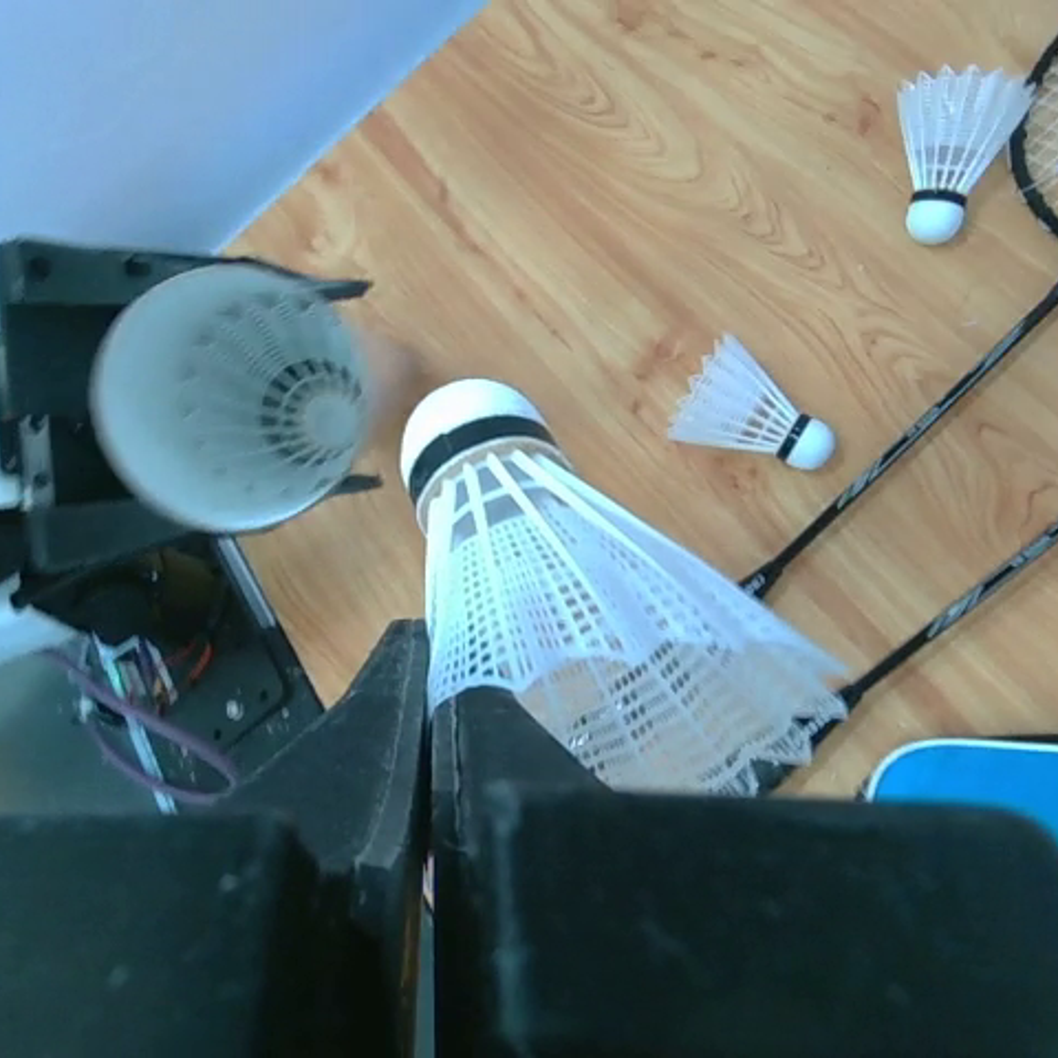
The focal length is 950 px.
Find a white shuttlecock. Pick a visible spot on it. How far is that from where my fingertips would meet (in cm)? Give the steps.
Where the fingertips would meet: pixel (391, 638), depth ≈ 14.9 cm
White shuttlecock: pixel (962, 109), depth ≈ 46.8 cm
Ahead = object depth − fingertip depth = 46.8 − 14.9 = 31.9 cm
Right of the fingertips ≈ 27.2 cm
Down from the fingertips ≈ -22.5 cm
Distance = √(ahead² + right² + down²) = √(31.9² + 27.2² + (-22.5)²) = 47.6 cm
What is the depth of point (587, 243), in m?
0.596
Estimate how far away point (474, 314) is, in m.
0.618
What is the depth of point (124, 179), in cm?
72.3
